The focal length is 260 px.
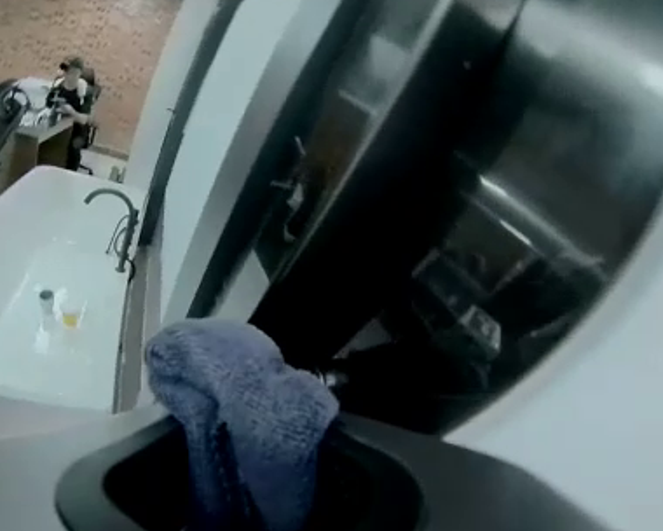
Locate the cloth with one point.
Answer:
(241, 420)

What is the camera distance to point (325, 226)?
0.338 ft

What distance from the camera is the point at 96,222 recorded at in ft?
3.738

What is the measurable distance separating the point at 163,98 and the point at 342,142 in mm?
2494

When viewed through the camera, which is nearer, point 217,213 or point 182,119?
point 217,213

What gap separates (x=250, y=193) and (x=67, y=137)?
2.506 metres

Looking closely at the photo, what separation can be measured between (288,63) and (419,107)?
0.075m

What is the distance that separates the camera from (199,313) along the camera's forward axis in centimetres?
16.0

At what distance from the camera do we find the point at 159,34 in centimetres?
213.2

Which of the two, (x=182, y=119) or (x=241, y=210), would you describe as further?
(x=182, y=119)

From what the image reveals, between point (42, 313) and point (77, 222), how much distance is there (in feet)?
2.205

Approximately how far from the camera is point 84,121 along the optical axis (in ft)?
4.715

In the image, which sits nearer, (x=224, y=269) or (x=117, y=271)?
(x=224, y=269)

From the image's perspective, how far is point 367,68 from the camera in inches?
3.77

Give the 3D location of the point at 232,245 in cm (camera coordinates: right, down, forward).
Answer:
(-5.5, -1.2, 14.2)

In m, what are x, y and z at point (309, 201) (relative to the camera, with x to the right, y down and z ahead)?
(-0.008, -0.027, 0.109)

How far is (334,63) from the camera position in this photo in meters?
0.108

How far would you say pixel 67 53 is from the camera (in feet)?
5.345
